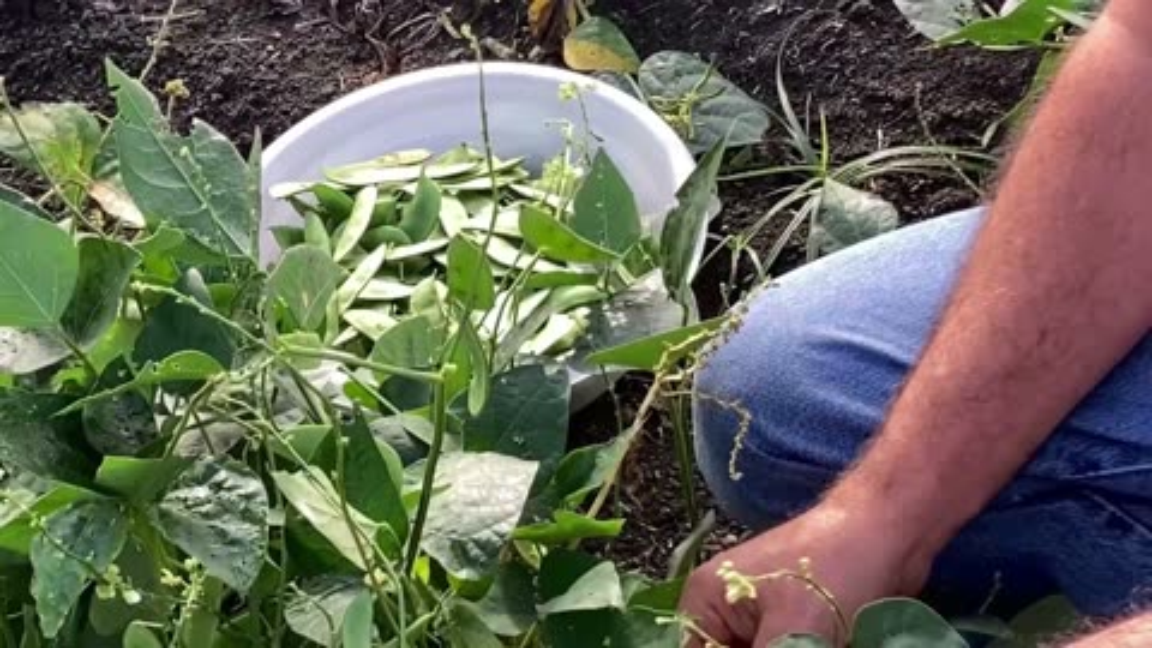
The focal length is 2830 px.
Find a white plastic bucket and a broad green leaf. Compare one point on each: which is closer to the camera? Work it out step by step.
White plastic bucket: at (510, 135), depth ≈ 236.0 cm
Broad green leaf: at (183, 174), depth ≈ 162.0 cm
Depths: 162.0 < 236.0
Answer: broad green leaf
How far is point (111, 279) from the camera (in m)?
1.540
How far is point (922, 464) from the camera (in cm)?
171.7
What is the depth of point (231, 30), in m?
2.530
